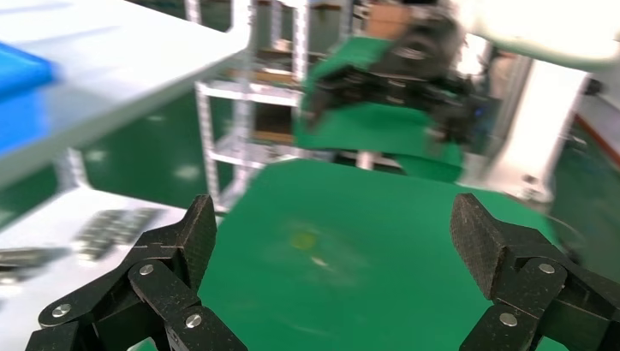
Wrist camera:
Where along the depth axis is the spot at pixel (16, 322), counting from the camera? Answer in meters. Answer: Maybe 0.606m.
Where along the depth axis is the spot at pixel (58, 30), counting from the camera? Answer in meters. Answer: Maybe 0.506m.
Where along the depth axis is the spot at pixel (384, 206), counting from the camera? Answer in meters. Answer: Maybe 0.756m.
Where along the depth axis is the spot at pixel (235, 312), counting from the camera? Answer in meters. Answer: Maybe 0.504m.
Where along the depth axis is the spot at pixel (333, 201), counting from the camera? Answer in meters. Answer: Maybe 0.759m.
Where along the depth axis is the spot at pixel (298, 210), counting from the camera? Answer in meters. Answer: Maybe 0.724m.
